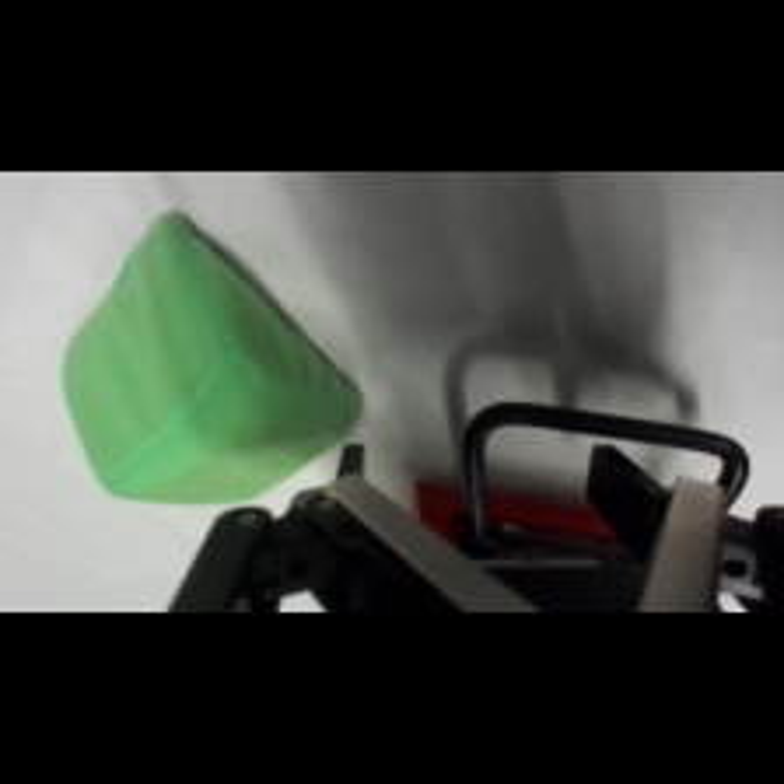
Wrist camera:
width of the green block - 8.7 centimetres
